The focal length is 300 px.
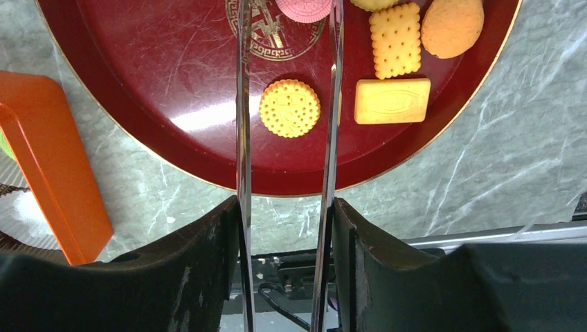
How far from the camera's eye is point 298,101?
233 millimetres

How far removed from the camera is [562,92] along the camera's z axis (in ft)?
0.778

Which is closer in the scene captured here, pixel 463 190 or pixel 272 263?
pixel 463 190

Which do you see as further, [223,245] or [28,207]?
[28,207]

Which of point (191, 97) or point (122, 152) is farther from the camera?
point (122, 152)

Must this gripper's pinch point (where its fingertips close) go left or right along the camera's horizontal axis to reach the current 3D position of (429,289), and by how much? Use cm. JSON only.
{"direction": "right", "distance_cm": 2.6}

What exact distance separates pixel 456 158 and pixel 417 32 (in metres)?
0.128

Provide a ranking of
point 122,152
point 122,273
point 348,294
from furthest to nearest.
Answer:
point 122,152, point 348,294, point 122,273

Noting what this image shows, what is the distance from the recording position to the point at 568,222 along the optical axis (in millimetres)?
317

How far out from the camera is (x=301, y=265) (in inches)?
14.35

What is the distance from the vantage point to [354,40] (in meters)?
0.218

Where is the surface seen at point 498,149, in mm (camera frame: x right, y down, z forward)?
(180, -14, 269)

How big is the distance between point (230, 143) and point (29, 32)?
171 mm

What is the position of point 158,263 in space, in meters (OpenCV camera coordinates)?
(-0.031, 0.022, 0.065)

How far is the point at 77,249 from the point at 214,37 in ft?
0.815

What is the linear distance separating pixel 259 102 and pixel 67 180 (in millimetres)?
188

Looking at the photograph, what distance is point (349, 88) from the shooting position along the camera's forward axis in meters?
0.238

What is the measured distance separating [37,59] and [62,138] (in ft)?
0.213

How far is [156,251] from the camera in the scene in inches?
3.11

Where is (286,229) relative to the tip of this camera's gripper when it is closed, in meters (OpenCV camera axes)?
(-0.008, 0.055, 0.189)

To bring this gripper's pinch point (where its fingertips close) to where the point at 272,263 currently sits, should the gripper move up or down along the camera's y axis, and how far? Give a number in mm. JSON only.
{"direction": "down", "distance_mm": 102}

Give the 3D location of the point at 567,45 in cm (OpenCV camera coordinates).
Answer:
(19.6, -8.7, 21.7)

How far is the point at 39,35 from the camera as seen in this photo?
0.744 feet

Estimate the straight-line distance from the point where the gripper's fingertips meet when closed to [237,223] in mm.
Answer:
28

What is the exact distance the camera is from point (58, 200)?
0.854 ft

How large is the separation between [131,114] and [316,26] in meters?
0.163

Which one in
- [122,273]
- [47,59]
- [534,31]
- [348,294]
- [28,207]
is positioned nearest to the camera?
[122,273]
